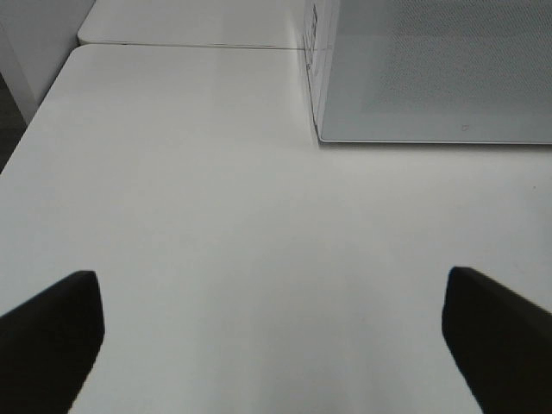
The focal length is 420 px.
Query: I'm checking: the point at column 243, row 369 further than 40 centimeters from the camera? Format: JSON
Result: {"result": false}
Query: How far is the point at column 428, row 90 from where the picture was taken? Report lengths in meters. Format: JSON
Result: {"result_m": 0.410}
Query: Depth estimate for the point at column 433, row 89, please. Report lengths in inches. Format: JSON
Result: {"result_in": 16.1}
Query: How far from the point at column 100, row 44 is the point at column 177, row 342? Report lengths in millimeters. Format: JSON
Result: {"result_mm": 464}
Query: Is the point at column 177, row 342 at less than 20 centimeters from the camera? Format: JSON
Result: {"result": false}
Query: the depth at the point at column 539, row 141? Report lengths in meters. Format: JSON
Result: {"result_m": 0.459}
